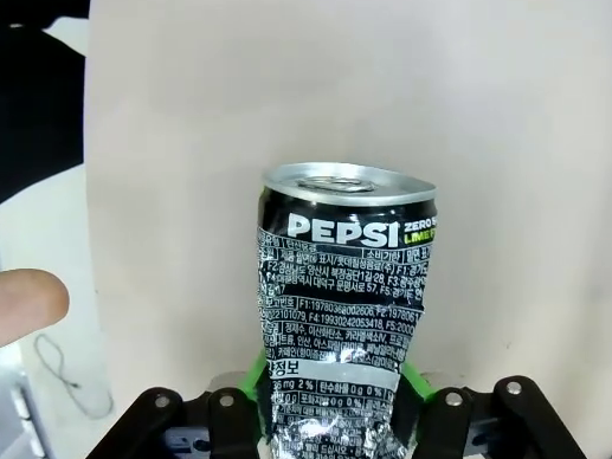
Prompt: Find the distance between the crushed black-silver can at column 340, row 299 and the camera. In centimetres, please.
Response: 10.7 cm

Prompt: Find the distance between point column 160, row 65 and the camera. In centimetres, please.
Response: 15.0 cm

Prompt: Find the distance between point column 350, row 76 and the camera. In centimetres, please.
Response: 14.2 cm

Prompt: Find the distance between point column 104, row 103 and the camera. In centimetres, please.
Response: 15.7 cm

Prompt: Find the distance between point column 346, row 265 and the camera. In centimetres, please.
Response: 10.5 cm

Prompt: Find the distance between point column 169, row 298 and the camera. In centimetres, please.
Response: 17.6 cm

